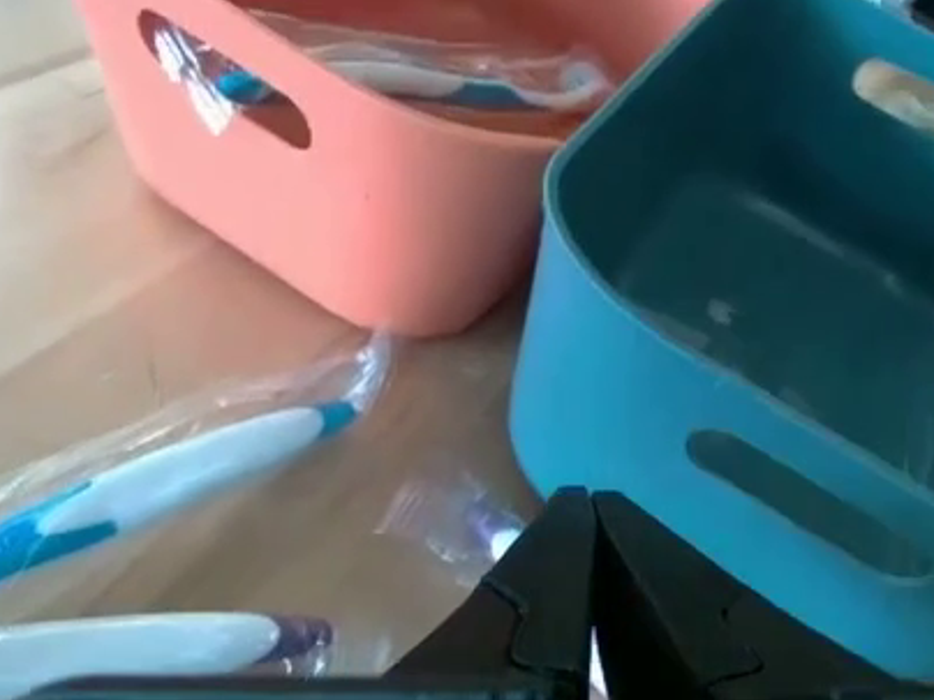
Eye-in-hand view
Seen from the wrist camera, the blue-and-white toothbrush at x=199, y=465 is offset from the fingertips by 80 millimetres left.
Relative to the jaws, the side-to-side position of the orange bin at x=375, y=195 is 41 millimetres left.
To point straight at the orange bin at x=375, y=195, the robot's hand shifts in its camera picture up.
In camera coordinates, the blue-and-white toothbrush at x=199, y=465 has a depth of 164 millimetres.
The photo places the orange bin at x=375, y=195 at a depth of 164 millimetres.
